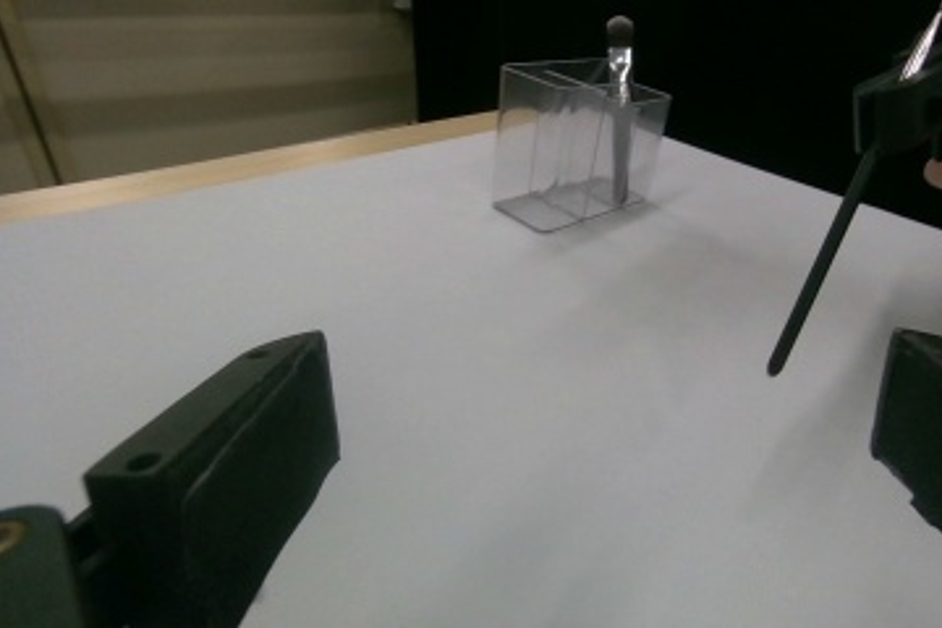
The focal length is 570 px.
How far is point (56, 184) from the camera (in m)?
1.20
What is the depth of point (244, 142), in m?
1.47
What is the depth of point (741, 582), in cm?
19.8
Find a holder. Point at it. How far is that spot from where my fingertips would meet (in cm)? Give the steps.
Where the fingertips would meet: at (599, 347), depth ≈ 11.2 cm
Holder: at (582, 145), depth ≈ 37.8 cm
Ahead = object depth - fingertip depth = 37.8 - 11.2 = 26.6 cm
Right of the fingertips ≈ 1.4 cm
Down from the fingertips ≈ -11.9 cm
Distance = √(ahead² + right² + down²) = √(26.6² + 1.4² + (-11.9)²) = 29.2 cm
